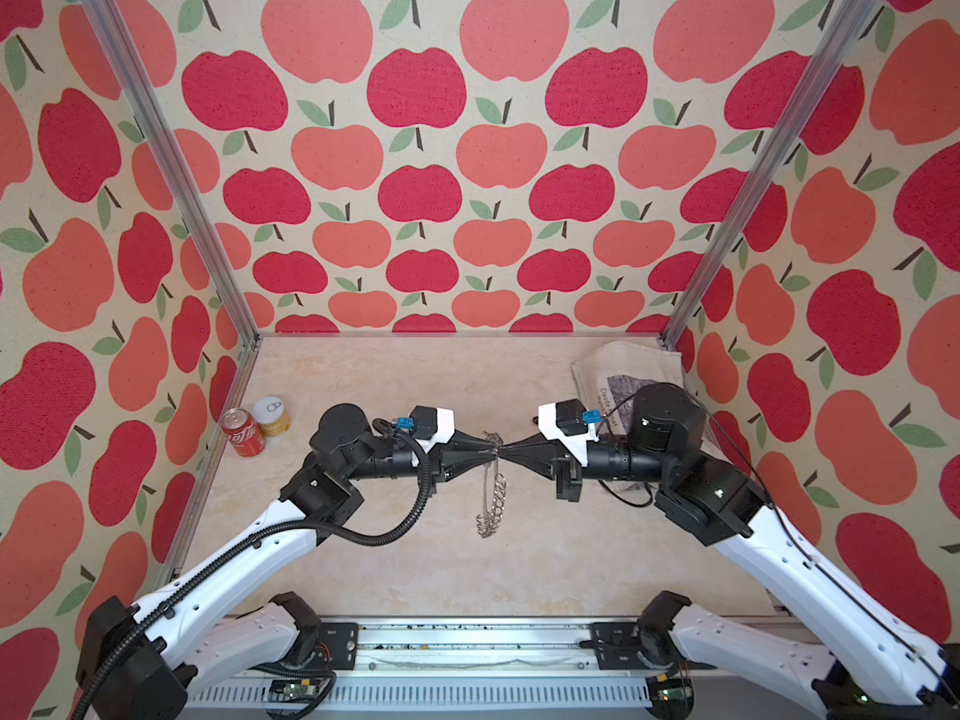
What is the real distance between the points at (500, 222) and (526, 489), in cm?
61.7
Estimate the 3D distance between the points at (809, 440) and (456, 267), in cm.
80.8
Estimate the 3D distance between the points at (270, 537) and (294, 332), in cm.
88.6
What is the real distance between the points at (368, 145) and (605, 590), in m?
0.985
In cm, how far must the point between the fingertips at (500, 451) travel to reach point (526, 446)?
3.8
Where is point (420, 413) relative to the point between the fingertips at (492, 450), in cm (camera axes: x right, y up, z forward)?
-9.7, 5.0, 0.2
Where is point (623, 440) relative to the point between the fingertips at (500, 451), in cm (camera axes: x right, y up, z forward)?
14.1, 2.1, -5.0
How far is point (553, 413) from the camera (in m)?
0.480
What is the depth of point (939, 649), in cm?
39.1
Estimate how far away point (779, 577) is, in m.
0.431
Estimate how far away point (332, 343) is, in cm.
122.9
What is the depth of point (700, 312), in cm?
114.2
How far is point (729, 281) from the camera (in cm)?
102.5
